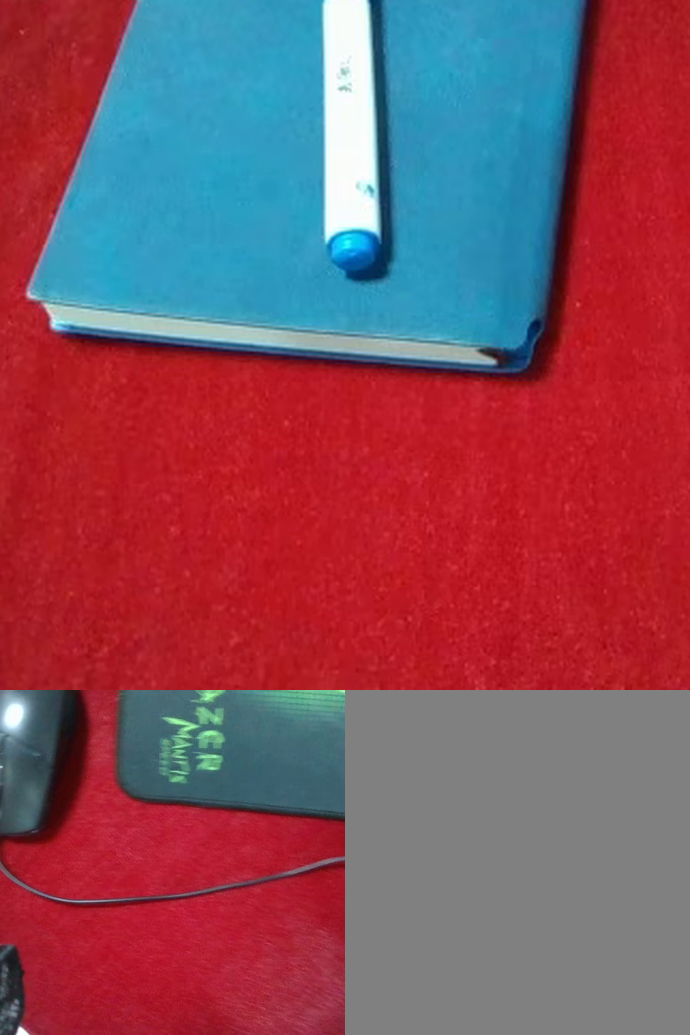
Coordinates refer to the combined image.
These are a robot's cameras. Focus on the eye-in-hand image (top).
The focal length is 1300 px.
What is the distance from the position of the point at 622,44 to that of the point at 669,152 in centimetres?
5.1

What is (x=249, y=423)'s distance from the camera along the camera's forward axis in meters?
0.38

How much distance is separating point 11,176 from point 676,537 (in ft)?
0.80

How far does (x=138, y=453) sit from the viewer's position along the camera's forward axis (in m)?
0.38

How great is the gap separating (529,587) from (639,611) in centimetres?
2.9

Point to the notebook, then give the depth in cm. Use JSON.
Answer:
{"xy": [459, 90], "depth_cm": 42.0}

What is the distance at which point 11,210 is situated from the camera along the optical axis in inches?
17.01

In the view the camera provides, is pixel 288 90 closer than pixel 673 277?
No

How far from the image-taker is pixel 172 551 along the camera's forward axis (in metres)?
0.36

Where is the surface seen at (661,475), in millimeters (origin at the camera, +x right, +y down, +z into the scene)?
(88, 36, 357)

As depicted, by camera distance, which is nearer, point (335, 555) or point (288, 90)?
point (335, 555)

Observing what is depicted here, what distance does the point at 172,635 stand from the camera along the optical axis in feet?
1.15

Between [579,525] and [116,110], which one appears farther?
[116,110]

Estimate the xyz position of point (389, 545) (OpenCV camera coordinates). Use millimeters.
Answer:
(12, 55, 355)

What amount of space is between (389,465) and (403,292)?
2.02 inches

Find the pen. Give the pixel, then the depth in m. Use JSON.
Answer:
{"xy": [348, 90], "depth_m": 0.407}

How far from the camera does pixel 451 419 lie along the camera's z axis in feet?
1.23

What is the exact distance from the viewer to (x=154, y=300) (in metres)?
0.39

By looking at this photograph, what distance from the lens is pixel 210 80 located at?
17.01 inches
